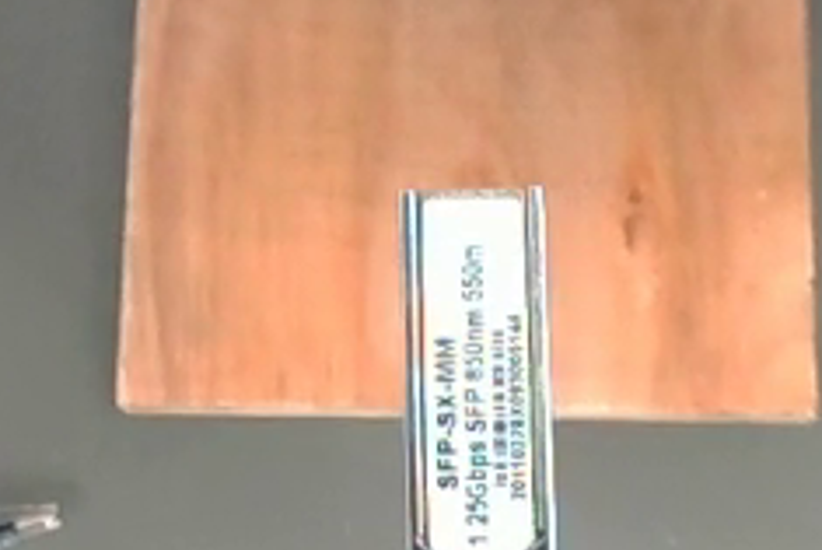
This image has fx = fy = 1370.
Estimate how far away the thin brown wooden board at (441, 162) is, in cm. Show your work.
True size ≈ 22.3 cm
Endpoints: (131, 162), (809, 162)
Size in the image = 809 - 131 = 678 px
Distance = focal length × true size / size in the image = 1370 × 22.3 / 678 = 45.1 cm
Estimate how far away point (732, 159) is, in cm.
45.0
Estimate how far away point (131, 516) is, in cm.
43.7
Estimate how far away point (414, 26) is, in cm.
45.3
